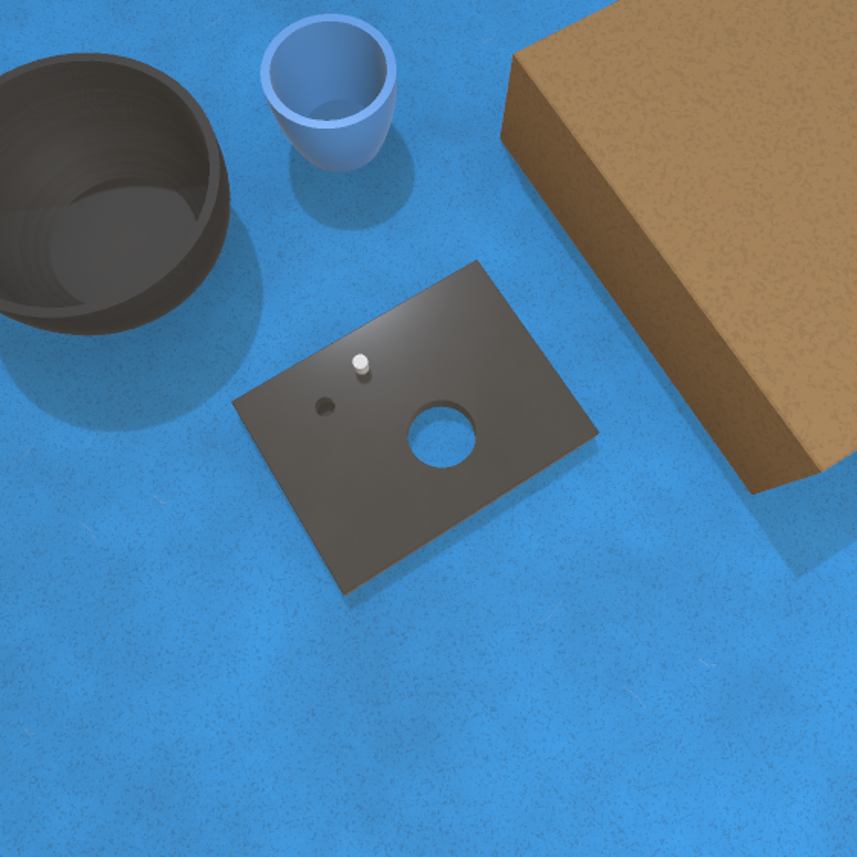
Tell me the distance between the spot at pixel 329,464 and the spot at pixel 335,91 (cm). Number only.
18.0
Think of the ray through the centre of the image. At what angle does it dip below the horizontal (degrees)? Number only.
76
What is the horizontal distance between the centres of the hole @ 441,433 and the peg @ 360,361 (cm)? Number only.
4.4
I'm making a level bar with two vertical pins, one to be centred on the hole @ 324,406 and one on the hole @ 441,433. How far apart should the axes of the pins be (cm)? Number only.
5.0
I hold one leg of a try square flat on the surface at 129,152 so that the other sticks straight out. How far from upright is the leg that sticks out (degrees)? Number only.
49
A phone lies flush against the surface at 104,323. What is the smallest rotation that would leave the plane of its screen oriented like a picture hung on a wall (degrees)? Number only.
7
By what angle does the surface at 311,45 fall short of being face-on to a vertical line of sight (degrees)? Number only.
85
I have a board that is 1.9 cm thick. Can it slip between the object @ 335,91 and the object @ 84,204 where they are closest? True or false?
true
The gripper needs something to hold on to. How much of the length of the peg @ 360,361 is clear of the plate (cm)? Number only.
0.7
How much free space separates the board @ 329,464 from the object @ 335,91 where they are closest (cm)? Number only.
6.7
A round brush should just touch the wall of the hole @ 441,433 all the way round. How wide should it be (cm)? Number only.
2.8
